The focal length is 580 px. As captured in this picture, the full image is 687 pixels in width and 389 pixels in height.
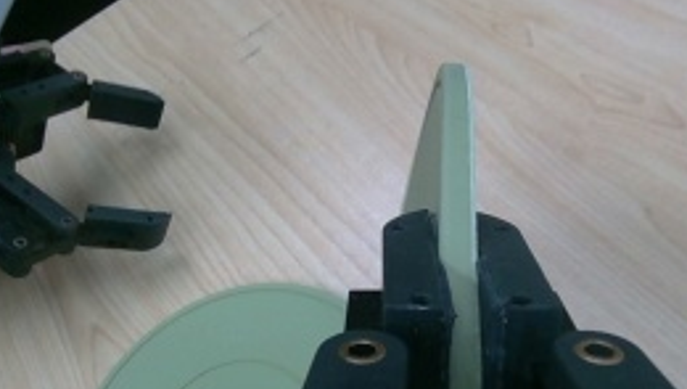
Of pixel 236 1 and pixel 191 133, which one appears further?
pixel 236 1

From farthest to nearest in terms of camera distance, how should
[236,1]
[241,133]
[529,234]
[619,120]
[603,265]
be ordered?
[236,1] → [241,133] → [619,120] → [529,234] → [603,265]

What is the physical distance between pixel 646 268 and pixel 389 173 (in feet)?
0.438

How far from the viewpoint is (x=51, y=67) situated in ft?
1.115

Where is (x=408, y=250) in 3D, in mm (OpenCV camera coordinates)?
(11, 9, 93)

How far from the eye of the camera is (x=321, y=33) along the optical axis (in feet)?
1.291

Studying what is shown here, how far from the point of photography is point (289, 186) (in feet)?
1.058

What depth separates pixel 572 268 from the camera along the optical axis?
242mm

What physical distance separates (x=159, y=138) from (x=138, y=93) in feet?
0.123

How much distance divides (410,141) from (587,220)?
0.104 meters

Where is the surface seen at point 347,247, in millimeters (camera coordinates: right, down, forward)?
(3, 27, 287)

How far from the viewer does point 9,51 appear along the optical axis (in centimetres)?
32.6

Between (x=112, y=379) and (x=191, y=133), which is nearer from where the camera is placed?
(x=112, y=379)

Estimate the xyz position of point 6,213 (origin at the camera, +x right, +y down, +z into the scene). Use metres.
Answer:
(-0.146, 0.009, 0.265)

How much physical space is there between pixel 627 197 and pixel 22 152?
1.047 ft

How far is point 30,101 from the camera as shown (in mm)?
312

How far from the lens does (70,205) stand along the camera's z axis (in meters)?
0.371

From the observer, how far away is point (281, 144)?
34.4cm

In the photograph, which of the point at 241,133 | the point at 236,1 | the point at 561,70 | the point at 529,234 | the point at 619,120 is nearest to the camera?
the point at 529,234

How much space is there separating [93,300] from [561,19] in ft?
1.008

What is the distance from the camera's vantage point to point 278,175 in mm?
329

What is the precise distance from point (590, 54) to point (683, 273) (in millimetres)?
139

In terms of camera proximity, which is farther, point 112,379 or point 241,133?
point 241,133
